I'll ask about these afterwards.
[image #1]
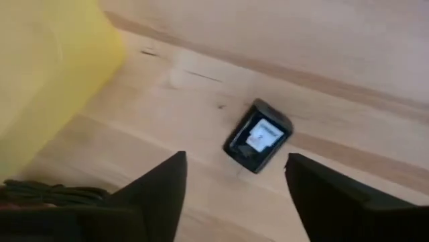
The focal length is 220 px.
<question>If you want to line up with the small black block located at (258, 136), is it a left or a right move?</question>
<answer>right</answer>
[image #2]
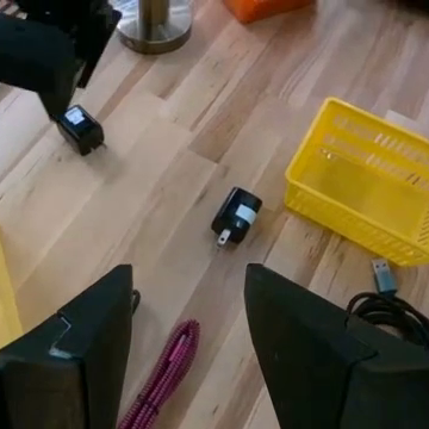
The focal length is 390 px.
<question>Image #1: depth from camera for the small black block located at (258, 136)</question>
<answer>approximately 0.159 m</answer>
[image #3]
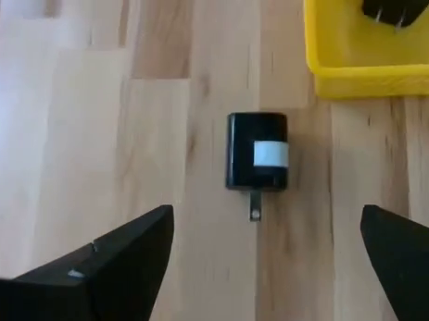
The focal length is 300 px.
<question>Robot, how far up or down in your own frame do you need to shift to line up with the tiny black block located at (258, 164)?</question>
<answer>up by 0.006 m</answer>
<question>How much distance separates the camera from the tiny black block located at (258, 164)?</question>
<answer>approximately 0.151 m</answer>
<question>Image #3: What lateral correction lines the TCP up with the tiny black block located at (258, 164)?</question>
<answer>left by 0.005 m</answer>
